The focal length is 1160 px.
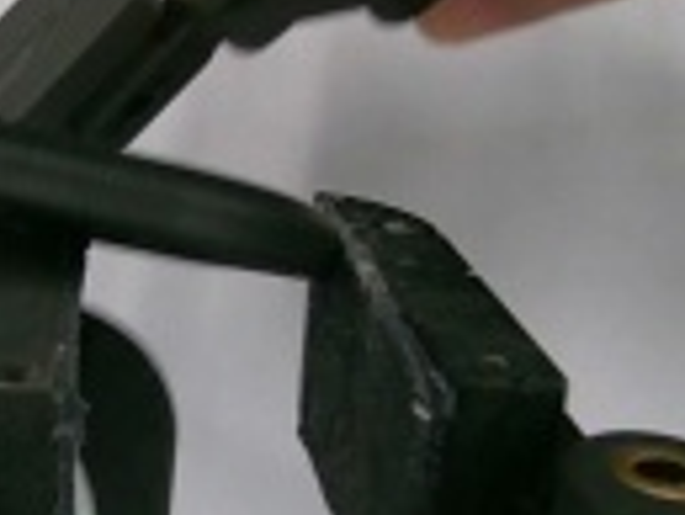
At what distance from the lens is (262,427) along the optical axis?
0.24 meters

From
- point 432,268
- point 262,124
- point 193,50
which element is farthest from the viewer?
point 262,124

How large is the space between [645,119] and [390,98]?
0.227ft

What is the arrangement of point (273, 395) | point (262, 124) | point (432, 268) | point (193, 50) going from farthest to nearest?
point (262, 124), point (273, 395), point (193, 50), point (432, 268)

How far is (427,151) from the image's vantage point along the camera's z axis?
290mm

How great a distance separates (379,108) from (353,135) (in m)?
0.01

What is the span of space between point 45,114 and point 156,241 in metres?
0.08

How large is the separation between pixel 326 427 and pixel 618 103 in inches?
9.02

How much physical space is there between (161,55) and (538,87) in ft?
0.54

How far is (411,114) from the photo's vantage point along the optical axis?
294 millimetres

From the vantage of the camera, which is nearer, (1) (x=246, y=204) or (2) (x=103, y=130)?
(1) (x=246, y=204)

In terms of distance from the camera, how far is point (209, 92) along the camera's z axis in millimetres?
276

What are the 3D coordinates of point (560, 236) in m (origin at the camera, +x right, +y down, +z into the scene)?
(0.049, -0.005, 0.292)

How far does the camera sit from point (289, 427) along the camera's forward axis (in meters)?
0.24

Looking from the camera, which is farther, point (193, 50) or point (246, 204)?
point (193, 50)

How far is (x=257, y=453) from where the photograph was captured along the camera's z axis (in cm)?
23.8

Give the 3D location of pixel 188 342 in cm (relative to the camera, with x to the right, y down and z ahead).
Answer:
(-3.3, 1.8, 24.4)

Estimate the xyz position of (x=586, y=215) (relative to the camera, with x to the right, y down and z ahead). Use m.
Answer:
(0.056, -0.010, 0.298)

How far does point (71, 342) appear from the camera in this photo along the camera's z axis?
0.275 ft

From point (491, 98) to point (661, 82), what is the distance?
2.00 inches

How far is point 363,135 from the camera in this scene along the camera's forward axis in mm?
286

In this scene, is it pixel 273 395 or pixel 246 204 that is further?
pixel 273 395

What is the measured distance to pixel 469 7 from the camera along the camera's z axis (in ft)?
0.60
